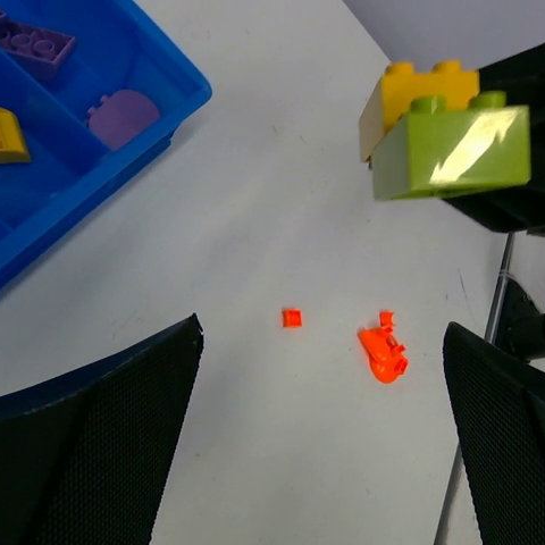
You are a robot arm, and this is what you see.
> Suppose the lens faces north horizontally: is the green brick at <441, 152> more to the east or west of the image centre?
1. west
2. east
2. east
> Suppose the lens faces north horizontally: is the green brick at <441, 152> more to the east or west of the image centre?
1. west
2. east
2. east
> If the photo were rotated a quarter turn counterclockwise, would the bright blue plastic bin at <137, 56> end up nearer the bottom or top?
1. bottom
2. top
1. bottom
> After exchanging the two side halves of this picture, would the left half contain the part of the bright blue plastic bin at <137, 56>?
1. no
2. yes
1. no
